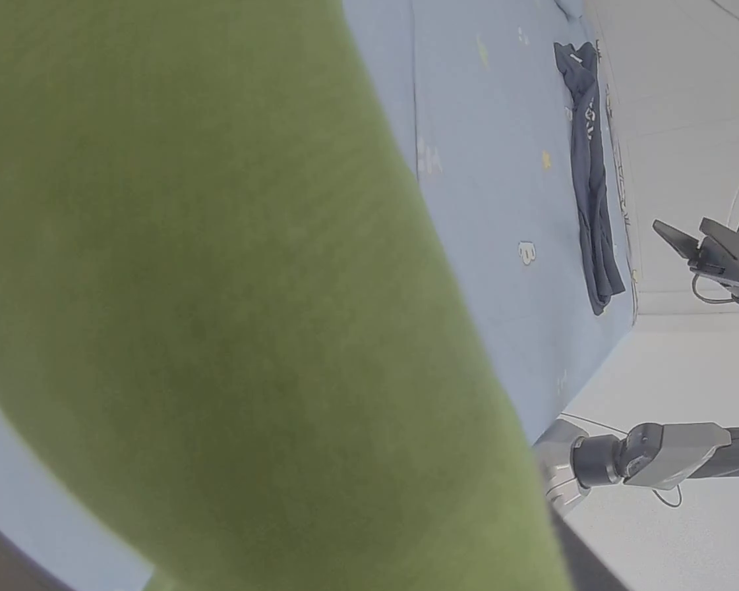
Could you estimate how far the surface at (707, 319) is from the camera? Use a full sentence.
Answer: The depth of the surface at (707, 319) is 30.1 inches.
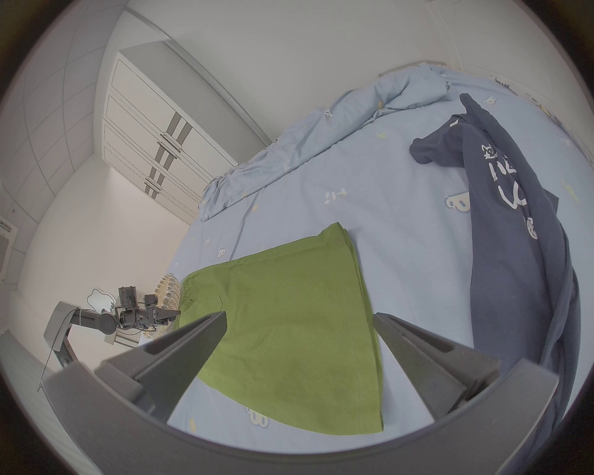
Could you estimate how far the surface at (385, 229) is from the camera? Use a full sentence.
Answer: The depth of the surface at (385, 229) is 8.5 inches.
